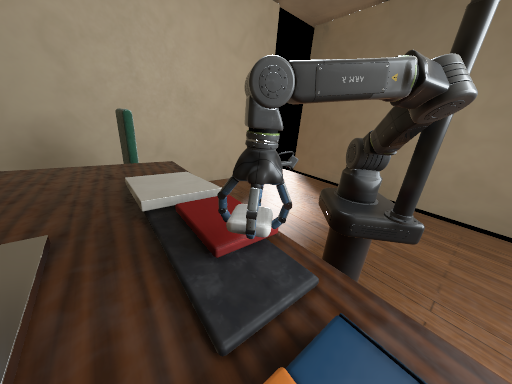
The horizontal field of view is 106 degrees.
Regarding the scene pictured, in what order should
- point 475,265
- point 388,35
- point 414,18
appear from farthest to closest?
point 388,35, point 414,18, point 475,265

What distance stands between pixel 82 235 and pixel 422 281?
215.6 centimetres

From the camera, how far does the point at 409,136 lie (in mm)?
515

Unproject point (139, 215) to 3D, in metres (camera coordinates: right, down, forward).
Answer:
(-0.380, 0.077, 0.629)

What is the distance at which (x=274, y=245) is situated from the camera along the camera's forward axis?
0.500m

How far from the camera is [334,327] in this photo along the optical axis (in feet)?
0.909

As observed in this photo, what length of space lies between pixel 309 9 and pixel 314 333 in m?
4.640

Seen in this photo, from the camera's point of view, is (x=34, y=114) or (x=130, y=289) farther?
(x=34, y=114)

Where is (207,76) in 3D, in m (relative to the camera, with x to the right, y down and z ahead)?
(-0.731, -1.740, 2.906)

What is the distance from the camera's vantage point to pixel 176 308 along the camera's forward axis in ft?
1.115

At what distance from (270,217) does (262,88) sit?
0.242 metres

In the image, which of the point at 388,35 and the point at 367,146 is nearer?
the point at 367,146

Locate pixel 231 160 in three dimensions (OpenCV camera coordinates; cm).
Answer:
(-46.4, -59.6, 365.2)

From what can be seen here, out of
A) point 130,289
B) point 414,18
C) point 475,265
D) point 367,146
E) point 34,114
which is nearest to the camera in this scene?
point 130,289

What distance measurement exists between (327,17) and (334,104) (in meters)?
1.527

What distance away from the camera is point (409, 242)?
0.612m

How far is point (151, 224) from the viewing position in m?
0.554

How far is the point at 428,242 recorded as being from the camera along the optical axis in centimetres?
211.4

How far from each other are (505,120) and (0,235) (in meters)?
4.107

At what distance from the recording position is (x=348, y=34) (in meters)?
3.418

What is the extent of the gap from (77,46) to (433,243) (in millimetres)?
4333

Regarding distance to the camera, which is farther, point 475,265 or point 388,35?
point 388,35

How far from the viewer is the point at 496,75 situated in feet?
7.442
